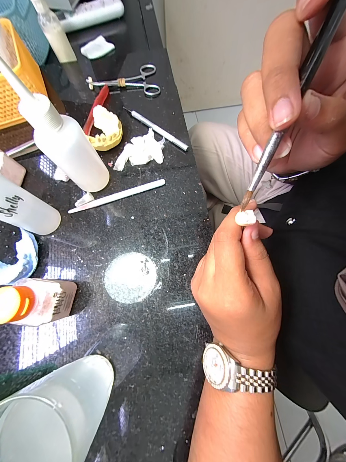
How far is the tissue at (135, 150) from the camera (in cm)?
26.1
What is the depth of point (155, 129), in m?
0.272
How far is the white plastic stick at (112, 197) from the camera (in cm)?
24.3
